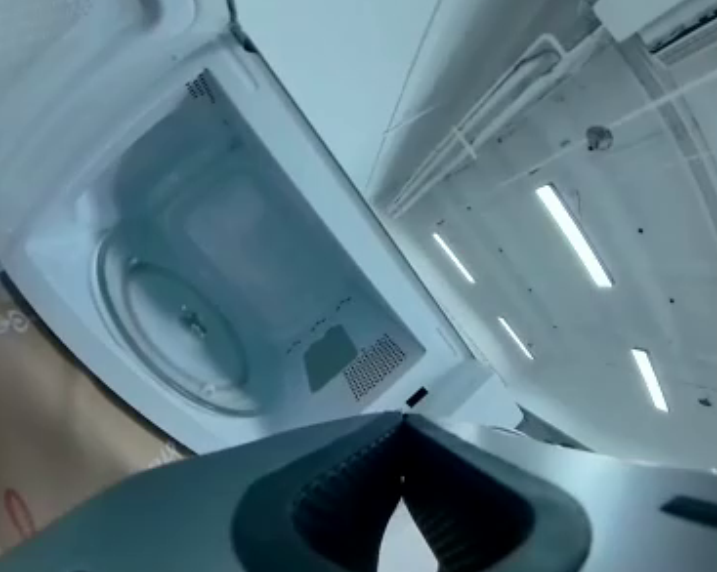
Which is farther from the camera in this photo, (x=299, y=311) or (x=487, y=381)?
(x=299, y=311)

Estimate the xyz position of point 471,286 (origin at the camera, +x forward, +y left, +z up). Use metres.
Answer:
(5.351, -2.156, -0.007)

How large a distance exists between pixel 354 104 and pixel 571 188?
2.690m

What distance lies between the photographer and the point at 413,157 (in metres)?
3.934

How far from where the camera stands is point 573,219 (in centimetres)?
216.9

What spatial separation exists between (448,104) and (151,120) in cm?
329.2

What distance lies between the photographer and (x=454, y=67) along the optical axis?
6.292ft

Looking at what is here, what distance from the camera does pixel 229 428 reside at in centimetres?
23.7

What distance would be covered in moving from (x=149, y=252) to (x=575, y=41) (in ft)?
7.329

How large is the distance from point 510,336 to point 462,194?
9.761 ft

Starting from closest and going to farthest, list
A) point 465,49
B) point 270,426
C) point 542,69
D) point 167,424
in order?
point 167,424 → point 270,426 → point 542,69 → point 465,49

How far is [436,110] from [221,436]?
326.5 centimetres

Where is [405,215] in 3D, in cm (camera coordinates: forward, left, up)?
(583.7, -93.7, 143.9)

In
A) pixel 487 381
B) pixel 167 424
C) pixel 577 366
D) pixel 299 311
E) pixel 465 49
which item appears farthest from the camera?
pixel 577 366

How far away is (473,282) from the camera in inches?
208.09

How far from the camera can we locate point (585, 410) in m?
3.815

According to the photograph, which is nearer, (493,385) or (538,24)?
(493,385)

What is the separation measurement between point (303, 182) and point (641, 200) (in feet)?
11.171

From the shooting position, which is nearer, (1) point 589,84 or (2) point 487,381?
(2) point 487,381

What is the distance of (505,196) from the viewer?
3681 mm

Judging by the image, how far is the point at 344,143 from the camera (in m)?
2.085

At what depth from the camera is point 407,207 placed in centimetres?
508.0

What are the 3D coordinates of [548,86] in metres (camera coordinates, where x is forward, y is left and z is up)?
(1.601, -1.327, 1.457)
